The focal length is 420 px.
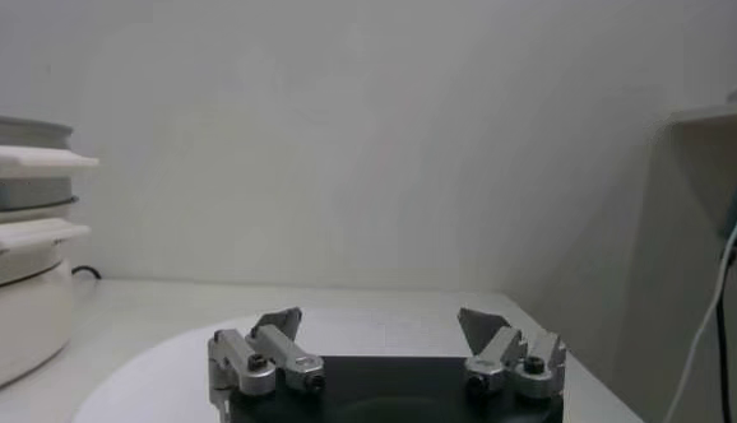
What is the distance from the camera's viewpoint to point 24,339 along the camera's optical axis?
34.9 centimetres

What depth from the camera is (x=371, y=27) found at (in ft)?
2.015

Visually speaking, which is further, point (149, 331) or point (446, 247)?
point (446, 247)

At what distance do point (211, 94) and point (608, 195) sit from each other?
2.087 feet

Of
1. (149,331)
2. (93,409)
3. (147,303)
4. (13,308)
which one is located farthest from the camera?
(147,303)

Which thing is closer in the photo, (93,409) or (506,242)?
(93,409)

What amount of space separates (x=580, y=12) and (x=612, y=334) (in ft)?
1.679

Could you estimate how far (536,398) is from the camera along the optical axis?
144 mm

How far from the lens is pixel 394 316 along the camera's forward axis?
544 mm

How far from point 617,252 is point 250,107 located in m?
0.624

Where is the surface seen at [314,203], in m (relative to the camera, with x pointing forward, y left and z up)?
(0.651, 0.085, 0.013)

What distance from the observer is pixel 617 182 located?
65.8 cm

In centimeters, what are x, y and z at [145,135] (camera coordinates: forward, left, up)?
(63.6, 34.3, 11.7)

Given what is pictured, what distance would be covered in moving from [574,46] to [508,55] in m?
0.100

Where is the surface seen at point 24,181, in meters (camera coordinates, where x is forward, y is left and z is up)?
(0.341, 0.287, 0.025)

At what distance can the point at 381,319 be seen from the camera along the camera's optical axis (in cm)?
53.6

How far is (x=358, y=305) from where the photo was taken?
0.586 meters

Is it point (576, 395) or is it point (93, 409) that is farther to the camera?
point (576, 395)

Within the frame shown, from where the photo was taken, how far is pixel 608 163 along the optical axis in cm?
65.3

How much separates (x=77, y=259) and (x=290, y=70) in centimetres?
45.6

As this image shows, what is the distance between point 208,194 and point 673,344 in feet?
2.642

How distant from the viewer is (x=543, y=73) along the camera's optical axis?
0.629 m

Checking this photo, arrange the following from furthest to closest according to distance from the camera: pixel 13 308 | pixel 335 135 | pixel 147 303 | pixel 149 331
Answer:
pixel 335 135 > pixel 147 303 > pixel 149 331 > pixel 13 308
